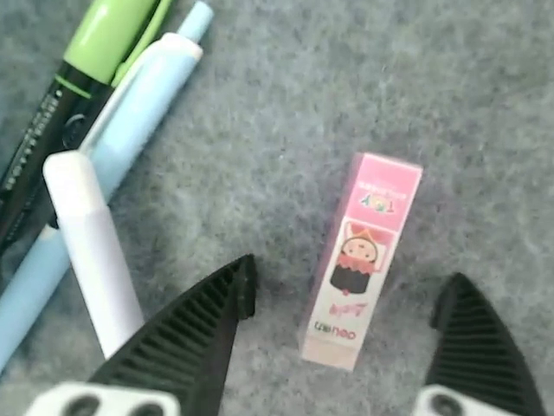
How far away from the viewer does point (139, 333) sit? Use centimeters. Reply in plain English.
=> The camera depth at point (139, 333) is 9.2 centimeters.
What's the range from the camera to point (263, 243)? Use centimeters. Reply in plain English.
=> The depth of point (263, 243) is 12.0 centimeters.
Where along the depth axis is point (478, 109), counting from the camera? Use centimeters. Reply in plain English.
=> The z-distance from the camera to point (478, 109) is 11.6 centimeters.
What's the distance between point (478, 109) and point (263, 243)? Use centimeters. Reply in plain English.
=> The distance separating point (478, 109) and point (263, 243) is roughly 7.5 centimeters.
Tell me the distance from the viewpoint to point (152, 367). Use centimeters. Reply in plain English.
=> From where the picture was taken, point (152, 367) is about 8.3 centimeters away.
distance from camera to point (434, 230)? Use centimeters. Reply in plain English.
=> From where the picture was taken, point (434, 230) is about 12.0 centimeters away.
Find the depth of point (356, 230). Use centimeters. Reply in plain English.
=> Looking through the camera, point (356, 230) is about 10.5 centimeters away.
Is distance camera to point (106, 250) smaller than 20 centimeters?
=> yes
